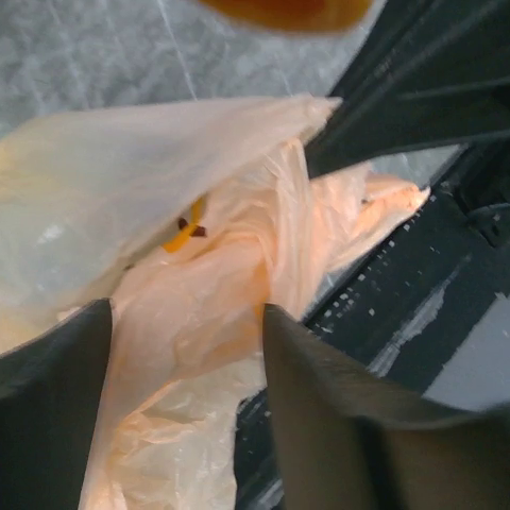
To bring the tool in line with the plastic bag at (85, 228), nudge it left.
